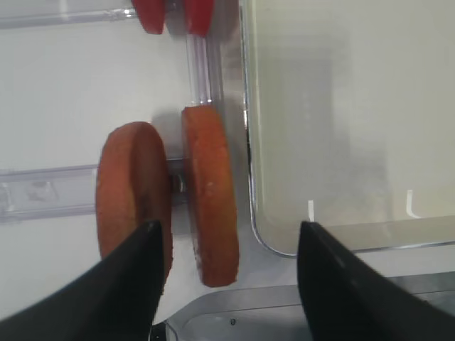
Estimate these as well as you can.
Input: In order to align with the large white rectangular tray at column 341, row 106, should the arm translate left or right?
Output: right
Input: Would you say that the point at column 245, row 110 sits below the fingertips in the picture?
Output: no
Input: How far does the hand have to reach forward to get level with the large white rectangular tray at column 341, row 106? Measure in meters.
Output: 0.132m
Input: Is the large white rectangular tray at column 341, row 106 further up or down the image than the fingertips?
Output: up
